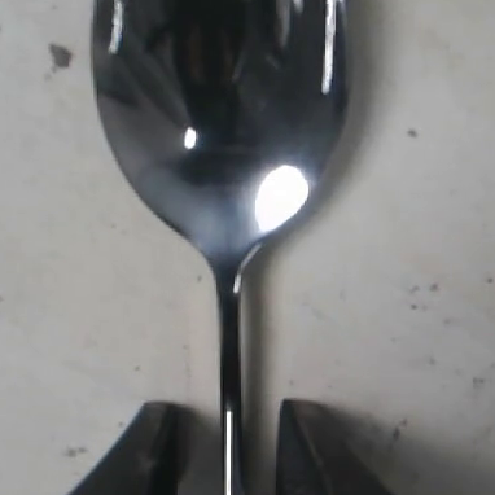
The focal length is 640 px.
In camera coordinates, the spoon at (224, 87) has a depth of 0.096 m.
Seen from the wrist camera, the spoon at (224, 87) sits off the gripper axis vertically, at 0.065 m up.
